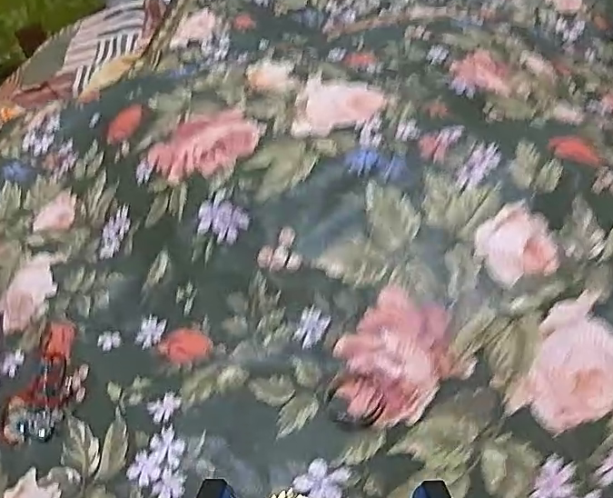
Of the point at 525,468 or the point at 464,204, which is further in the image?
the point at 464,204

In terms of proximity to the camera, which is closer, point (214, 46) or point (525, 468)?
point (525, 468)

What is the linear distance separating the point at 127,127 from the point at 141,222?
0.084 meters

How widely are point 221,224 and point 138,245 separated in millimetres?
52

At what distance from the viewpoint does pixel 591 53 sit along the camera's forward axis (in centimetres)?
50.2

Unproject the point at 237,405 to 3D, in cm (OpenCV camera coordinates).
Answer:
(-2.7, 5.9, 20.7)

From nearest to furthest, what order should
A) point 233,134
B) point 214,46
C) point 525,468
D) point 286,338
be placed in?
point 525,468, point 286,338, point 233,134, point 214,46

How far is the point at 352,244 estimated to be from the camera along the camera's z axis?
0.776ft

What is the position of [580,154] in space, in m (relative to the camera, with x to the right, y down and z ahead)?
(0.126, -0.049, 0.238)

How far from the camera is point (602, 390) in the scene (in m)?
0.149

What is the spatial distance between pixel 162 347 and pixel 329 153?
11.9cm

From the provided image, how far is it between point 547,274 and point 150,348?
169 mm

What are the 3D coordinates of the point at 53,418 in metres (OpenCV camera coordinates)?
(-0.110, 0.069, 0.216)

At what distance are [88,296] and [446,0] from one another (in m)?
0.460

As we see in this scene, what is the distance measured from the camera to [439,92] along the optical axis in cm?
32.2

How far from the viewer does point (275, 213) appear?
9.83 inches

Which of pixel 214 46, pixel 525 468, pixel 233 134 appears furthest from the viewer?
pixel 214 46

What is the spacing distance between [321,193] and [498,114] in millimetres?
147

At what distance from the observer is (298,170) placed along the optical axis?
25.9 centimetres

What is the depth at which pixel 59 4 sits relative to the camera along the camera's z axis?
1511 mm

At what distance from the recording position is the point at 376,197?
0.244 meters

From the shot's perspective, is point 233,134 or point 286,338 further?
point 233,134

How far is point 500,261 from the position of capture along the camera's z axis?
21.4 cm
